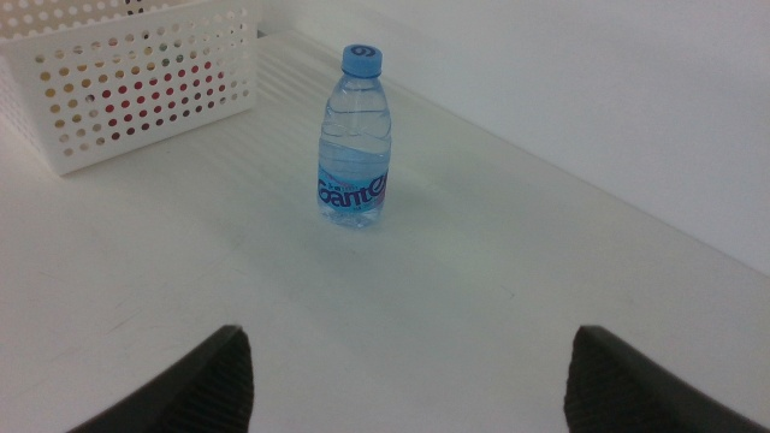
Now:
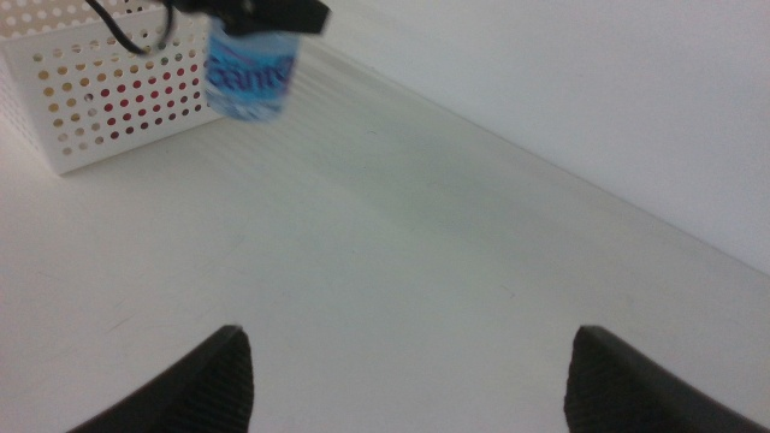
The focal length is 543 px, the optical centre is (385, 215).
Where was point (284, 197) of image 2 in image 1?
[276, 193]
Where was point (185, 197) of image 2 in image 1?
[174, 192]
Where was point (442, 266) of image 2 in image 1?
[438, 264]
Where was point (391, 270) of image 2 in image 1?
[386, 267]
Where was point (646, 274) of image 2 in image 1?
[645, 274]
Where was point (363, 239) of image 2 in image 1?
[358, 236]
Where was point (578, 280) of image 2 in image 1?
[576, 280]
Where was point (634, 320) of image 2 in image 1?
[634, 320]
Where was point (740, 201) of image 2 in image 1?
[740, 201]
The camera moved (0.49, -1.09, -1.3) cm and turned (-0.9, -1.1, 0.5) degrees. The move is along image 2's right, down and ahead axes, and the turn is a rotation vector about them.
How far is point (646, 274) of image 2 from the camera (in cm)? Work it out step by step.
In image 1: (645, 274)
Lens distortion: small
Corrected for the turn = (645, 274) rotated by (0.9, 1.1, -0.5) degrees = (658, 264)
Shift in x = 658 - 646 = 12 px
Pixels from centre = 658 - 385 = 273 px
Depth = (focal length * move right - pixels from centre * move ahead) / shift = (543 * 0.49 - 273 * (-1.3)) / 12 = (266.07 - (-354.9)) / 12 = 620.97 / 12 = 51.7 cm
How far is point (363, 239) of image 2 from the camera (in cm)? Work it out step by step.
In image 1: (358, 236)
Lens distortion: small
Corrected for the turn = (358, 236) rotated by (0.9, 1.1, -0.5) degrees = (369, 228)
Shift in y = 228 - 239 = -11 px
Pixels from centre = 228 - 215 = 13 px
Depth = (focal length * move down - pixels from centre * move ahead) / shift = (543 * (-1.09) - 13 * (-1.3)) / (-11) = (-591.87 - (-16.9)) / (-11) = -574.97 / (-11) = 52.3 cm
